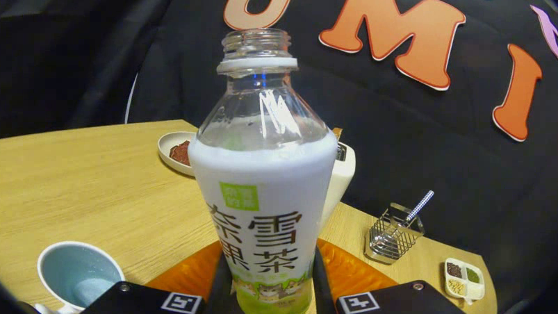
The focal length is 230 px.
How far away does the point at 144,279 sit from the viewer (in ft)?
0.579

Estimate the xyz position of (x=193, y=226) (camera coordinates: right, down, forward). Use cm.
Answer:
(-11.5, 11.0, 28.2)

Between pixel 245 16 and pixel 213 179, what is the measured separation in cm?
68.4

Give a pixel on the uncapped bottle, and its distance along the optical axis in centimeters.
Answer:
(263, 194), 7.0 centimeters

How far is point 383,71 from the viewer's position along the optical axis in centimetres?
41.8

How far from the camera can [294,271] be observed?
98 mm

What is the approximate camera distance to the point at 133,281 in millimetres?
168

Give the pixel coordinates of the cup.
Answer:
[78, 274]

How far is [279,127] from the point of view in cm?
7.2

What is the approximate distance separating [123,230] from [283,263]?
0.810ft

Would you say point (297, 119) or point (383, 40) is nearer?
point (297, 119)

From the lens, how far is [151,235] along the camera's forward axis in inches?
9.40

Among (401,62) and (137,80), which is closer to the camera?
(401,62)

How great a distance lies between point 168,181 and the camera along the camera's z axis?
359 millimetres

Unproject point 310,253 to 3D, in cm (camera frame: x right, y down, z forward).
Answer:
(1.5, 5.4, 10.1)

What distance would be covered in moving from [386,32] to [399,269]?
0.541m

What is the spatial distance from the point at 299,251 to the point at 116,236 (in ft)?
0.820

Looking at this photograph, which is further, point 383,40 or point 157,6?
point 157,6

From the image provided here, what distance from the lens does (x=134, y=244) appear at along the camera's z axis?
214mm
